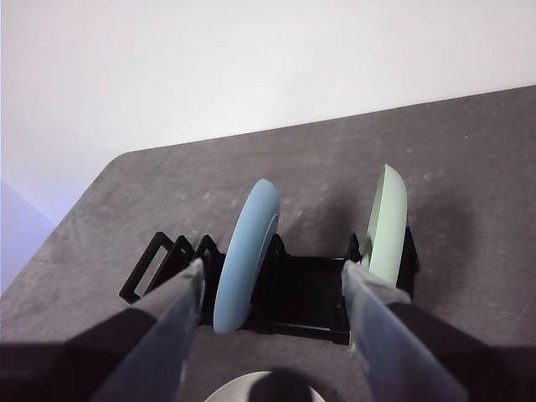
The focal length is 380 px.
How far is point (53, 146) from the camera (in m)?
1.152
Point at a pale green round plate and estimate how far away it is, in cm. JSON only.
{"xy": [384, 224], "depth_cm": 31.6}
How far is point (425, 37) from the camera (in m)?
0.616
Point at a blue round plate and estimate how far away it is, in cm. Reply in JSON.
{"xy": [244, 255], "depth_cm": 38.5}
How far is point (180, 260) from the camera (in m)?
0.618
